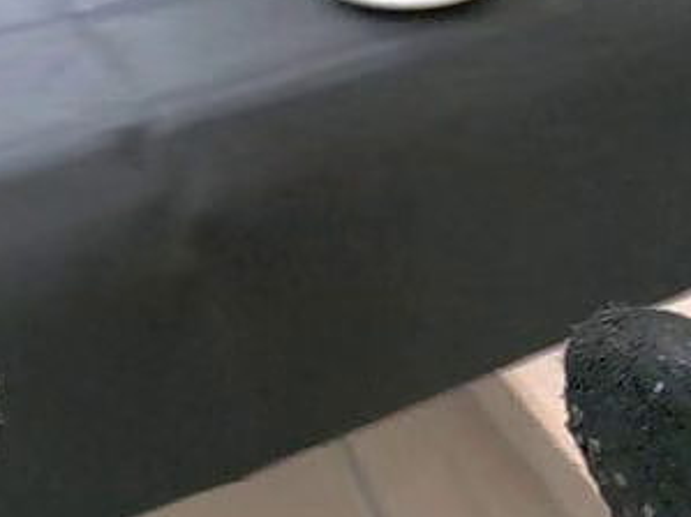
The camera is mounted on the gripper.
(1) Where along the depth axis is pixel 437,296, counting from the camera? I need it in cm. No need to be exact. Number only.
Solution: 26
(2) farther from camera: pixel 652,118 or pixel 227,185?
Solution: pixel 652,118
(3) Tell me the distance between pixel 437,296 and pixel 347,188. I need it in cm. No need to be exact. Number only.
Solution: 4
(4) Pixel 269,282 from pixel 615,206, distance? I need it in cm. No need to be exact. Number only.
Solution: 11
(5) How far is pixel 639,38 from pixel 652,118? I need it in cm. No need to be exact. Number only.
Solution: 2
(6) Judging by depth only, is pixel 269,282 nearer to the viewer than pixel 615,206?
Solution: yep
